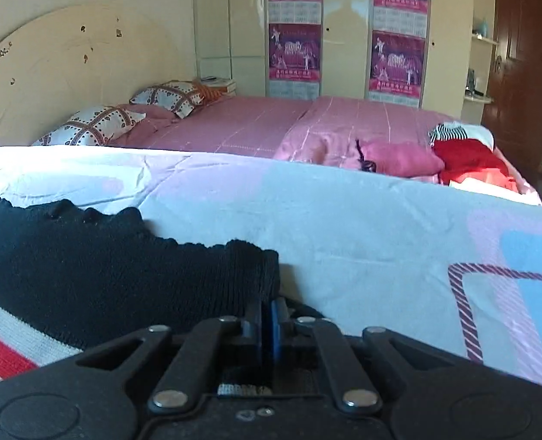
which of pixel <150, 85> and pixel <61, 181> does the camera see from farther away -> Pixel <150, 85>
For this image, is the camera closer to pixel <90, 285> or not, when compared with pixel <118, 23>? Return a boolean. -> True
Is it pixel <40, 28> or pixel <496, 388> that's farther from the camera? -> Pixel <40, 28>
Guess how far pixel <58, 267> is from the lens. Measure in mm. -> 150 millimetres
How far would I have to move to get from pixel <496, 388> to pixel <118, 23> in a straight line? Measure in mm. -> 1970 millimetres
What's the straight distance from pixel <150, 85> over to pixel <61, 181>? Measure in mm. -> 1802 millimetres
